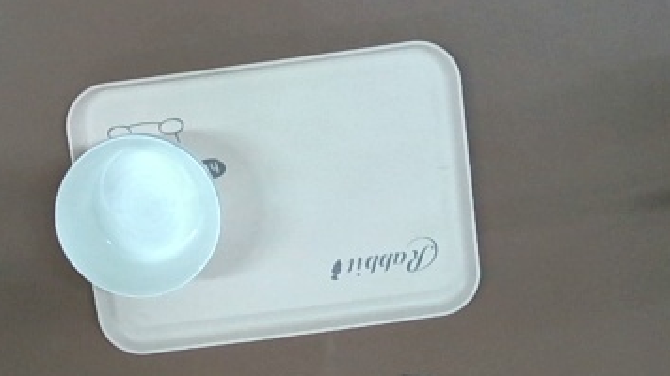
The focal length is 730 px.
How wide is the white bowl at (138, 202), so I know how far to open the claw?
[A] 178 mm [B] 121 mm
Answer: B
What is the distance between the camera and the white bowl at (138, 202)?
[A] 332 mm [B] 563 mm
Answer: B
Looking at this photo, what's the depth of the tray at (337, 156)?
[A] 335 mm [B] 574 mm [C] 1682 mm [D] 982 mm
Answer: B
